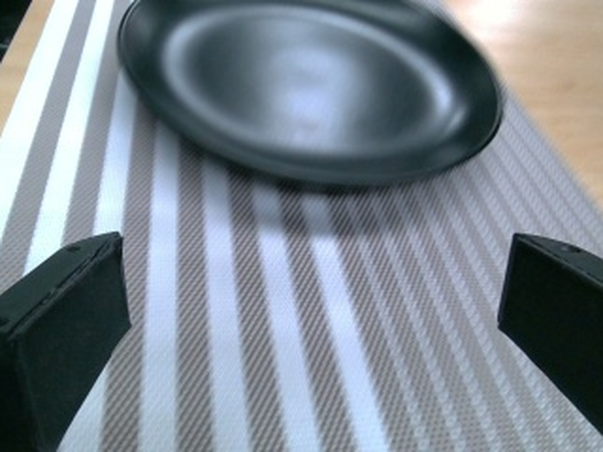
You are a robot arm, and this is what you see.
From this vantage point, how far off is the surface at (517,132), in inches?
The surface at (517,132) is at a depth of 10.2 in.
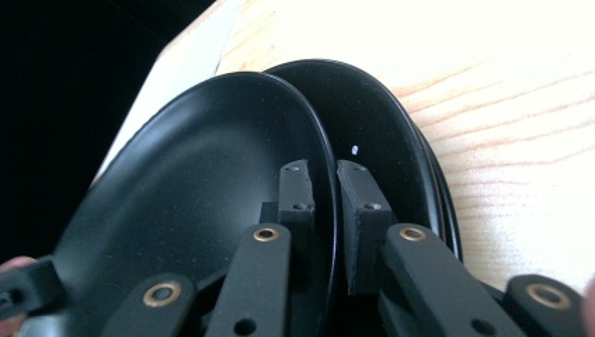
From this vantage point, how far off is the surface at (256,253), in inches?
The surface at (256,253) is at a depth of 2.5 in.
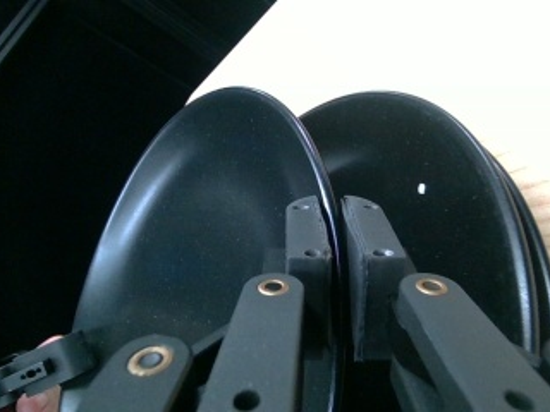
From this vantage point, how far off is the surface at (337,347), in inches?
The surface at (337,347) is at a depth of 3.2 in.
